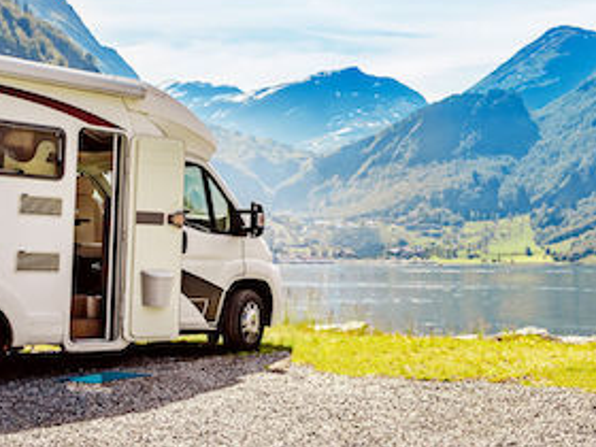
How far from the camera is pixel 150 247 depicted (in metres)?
11.7

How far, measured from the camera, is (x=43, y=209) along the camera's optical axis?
34.4ft

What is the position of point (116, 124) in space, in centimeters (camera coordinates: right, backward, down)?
(-191, -1122, -106)

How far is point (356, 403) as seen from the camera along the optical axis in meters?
8.98

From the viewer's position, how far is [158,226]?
1171cm

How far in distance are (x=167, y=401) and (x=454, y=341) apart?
7.02m

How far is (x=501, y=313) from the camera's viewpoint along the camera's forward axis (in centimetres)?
5485

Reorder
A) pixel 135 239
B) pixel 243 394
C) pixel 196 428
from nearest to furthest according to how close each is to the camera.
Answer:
1. pixel 196 428
2. pixel 243 394
3. pixel 135 239

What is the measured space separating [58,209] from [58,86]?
1.24 metres

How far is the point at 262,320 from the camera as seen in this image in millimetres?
13351

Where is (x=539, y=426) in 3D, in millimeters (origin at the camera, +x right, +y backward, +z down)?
(1786, -7901, 1487)

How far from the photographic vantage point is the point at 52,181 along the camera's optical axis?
416 inches

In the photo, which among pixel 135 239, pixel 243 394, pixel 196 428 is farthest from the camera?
pixel 135 239

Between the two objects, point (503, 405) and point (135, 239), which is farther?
point (135, 239)

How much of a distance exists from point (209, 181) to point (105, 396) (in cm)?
379

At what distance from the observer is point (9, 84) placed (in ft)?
33.4

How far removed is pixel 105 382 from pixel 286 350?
3.42m

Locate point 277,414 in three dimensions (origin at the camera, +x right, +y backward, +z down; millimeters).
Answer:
(-150, -8546, 1484)

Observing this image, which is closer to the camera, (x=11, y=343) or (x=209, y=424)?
(x=209, y=424)

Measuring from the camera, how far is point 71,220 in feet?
35.4

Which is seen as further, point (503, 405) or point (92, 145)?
point (92, 145)

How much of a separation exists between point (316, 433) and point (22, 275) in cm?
392

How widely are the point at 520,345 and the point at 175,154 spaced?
5.88 metres
